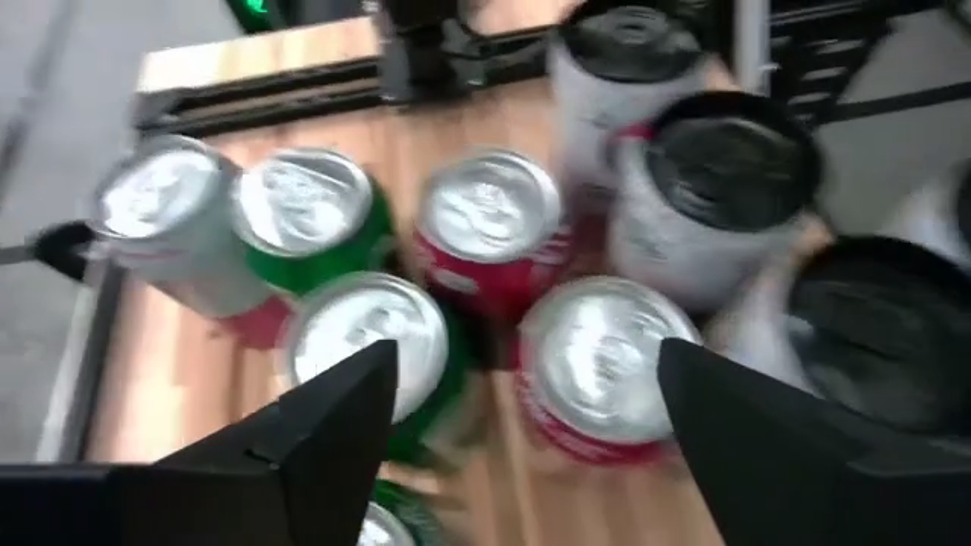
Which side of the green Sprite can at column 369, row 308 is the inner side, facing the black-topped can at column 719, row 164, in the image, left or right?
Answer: right
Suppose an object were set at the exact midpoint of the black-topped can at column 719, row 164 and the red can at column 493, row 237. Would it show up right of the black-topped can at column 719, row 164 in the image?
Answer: no
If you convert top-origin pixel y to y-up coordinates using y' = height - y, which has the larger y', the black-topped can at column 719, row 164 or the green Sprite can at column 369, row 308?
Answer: the black-topped can
